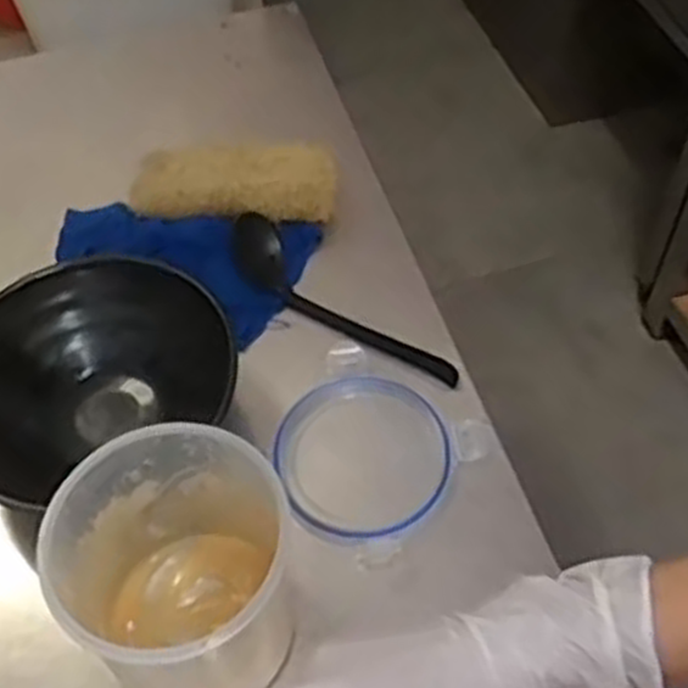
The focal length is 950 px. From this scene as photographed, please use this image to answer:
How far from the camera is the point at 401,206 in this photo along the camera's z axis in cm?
189.1

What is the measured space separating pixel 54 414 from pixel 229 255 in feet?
0.606

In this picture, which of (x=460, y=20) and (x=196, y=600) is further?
(x=460, y=20)

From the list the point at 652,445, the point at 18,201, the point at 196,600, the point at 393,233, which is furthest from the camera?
the point at 652,445

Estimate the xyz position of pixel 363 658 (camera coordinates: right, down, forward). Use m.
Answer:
(0.008, 0.127, 0.394)

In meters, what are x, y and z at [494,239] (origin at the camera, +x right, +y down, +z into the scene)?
(0.304, -0.211, 1.896)

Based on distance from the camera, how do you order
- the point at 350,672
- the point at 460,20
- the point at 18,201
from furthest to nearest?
the point at 460,20 → the point at 18,201 → the point at 350,672

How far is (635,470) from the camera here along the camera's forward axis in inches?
65.63

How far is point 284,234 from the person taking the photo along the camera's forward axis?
769mm

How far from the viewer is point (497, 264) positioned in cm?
190.4

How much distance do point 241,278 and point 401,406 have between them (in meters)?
0.166

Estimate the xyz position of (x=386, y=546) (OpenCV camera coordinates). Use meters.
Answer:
(0.028, 0.131, 0.627)

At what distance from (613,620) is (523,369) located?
1388mm

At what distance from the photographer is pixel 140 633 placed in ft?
1.988

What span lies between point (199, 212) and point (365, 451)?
245 mm

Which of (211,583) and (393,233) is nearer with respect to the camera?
(211,583)

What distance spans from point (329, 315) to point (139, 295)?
15.2 cm

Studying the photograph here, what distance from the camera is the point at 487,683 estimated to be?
15.27 inches

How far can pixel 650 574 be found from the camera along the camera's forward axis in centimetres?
40.3

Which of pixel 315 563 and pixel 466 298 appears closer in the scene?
pixel 315 563

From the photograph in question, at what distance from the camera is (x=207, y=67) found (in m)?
0.955

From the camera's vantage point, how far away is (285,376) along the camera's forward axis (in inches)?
28.54

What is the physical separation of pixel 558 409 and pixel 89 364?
4.017ft
